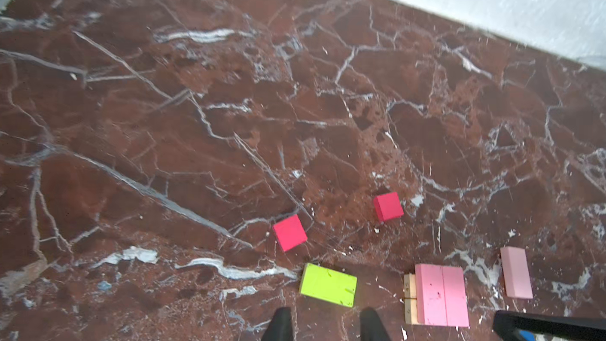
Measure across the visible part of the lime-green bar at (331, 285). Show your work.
Actual size ≈ 6.1 cm
Edge pixels: (302, 277), (355, 292)
Size in pixels = √((355 − 302)² + (292 − 277)²) = 55 px
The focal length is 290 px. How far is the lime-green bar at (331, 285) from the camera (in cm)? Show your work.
Distance from the camera = focal length × actual size ÷ size in pixels = 290 × 6.1 ÷ 55 = 32.2 cm
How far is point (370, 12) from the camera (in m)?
0.52
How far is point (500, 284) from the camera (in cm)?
39.6
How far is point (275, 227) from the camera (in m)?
0.33
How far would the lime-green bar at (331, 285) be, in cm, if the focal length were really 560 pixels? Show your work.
Distance from the camera = focal length × actual size ÷ size in pixels = 560 × 6.1 ÷ 55 = 62.1 cm
